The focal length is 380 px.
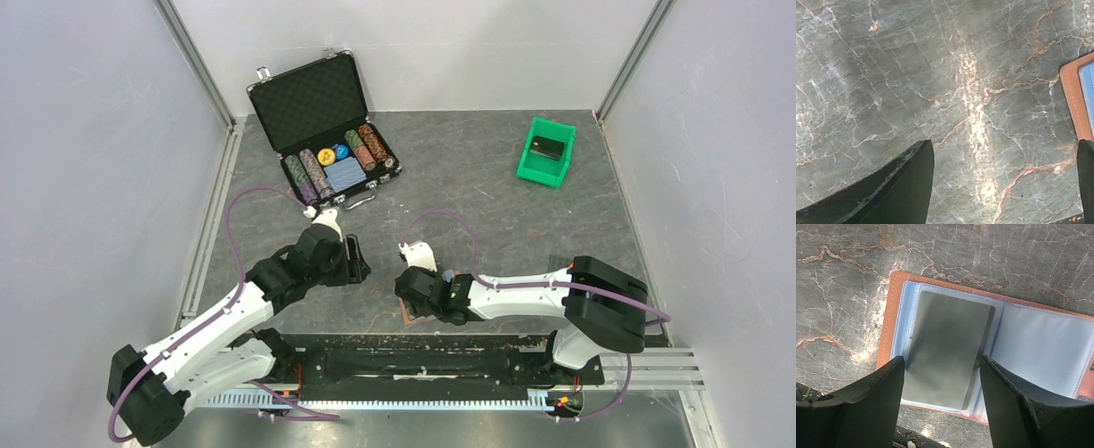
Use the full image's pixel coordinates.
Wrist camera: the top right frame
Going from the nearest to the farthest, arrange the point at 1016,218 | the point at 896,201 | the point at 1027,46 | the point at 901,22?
the point at 896,201 → the point at 901,22 → the point at 1027,46 → the point at 1016,218

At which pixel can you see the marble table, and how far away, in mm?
(807, 23), 217 mm

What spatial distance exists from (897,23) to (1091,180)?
150 millimetres

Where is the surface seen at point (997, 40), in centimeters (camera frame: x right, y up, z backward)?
(3.4, 4.6, -24.3)

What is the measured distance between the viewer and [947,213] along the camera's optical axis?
26.1 cm

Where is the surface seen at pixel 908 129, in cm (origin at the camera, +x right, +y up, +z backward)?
(-2.1, -1.1, -24.3)

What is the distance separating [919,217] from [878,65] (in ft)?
0.401

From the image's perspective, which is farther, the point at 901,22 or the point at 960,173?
the point at 960,173

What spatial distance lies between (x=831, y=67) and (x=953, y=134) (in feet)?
0.272

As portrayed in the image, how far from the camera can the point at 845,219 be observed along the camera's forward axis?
81mm

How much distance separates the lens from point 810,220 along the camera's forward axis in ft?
0.265

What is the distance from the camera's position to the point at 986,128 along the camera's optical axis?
0.254 m

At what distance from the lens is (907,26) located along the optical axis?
0.229 metres

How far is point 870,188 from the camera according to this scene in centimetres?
10.1

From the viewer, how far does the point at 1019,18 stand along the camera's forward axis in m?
0.243

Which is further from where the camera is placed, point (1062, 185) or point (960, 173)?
point (1062, 185)

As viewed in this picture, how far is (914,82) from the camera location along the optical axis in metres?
0.237

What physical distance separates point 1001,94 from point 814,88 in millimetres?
112
